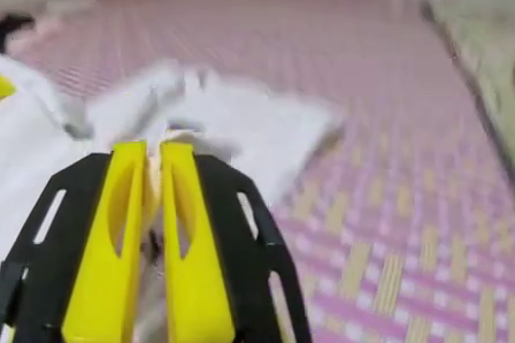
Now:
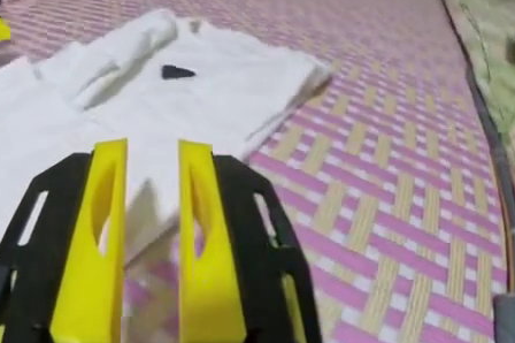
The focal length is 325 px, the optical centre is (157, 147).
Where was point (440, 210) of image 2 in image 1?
[466, 257]
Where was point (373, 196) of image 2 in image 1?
[397, 251]
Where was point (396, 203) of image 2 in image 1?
[421, 256]
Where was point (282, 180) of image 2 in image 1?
[302, 242]
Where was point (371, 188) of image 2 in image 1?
[395, 242]
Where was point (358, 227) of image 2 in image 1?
[385, 287]
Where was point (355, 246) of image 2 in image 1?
[384, 309]
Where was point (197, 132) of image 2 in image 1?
hidden
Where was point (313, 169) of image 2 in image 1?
[334, 228]
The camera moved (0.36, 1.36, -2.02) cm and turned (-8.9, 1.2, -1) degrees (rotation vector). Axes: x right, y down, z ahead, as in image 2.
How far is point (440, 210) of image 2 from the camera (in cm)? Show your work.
Same point in image 1: (466, 257)
Lens distortion: too large to triangulate
Estimated depth ~ 29.3 cm
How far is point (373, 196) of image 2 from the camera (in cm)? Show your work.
Same point in image 1: (397, 251)
Lens distortion: too large to triangulate
Estimated depth ~ 32.0 cm
